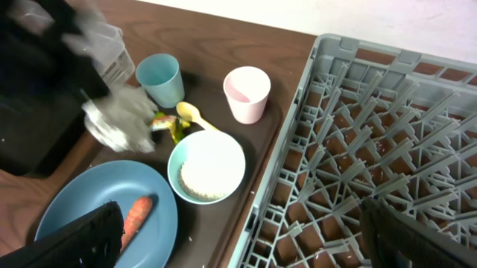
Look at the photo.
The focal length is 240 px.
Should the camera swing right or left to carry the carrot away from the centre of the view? right
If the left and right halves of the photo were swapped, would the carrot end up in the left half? no
